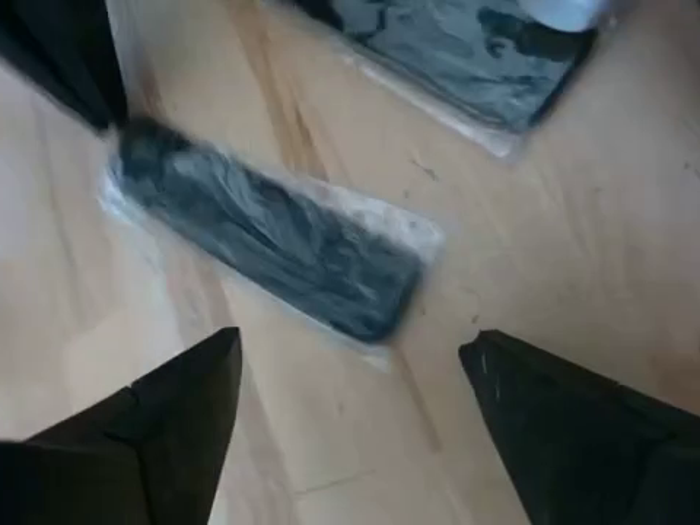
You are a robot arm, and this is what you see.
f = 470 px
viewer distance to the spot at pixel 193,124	15.5 cm.
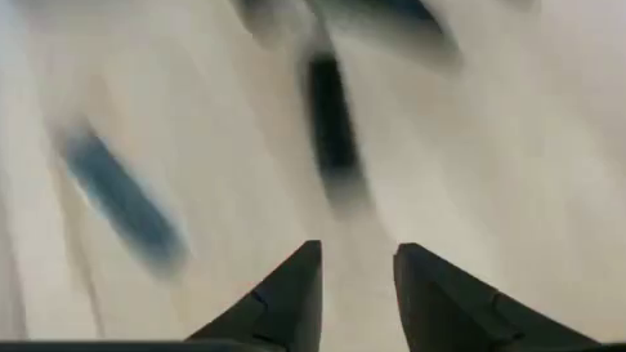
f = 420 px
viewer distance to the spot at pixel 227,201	26.9 cm.
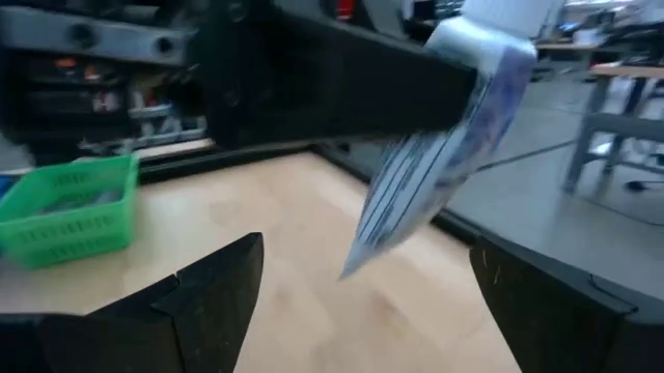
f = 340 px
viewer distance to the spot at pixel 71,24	9.4 cm.
